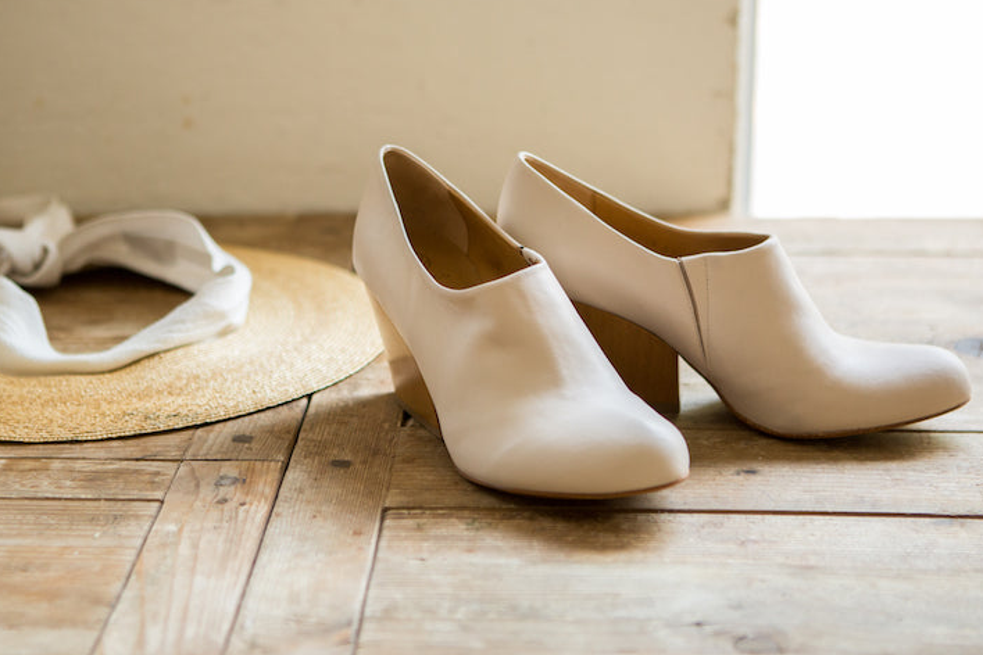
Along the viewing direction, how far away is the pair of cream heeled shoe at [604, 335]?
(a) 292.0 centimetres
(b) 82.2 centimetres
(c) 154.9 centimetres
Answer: (b)
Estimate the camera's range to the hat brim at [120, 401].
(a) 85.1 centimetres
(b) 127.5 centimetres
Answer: (a)
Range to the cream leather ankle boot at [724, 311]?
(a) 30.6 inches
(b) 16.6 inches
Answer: (a)
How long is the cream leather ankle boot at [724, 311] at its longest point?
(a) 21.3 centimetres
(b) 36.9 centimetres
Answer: (a)
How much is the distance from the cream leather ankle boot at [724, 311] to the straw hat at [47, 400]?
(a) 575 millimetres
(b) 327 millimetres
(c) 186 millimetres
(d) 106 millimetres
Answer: (b)
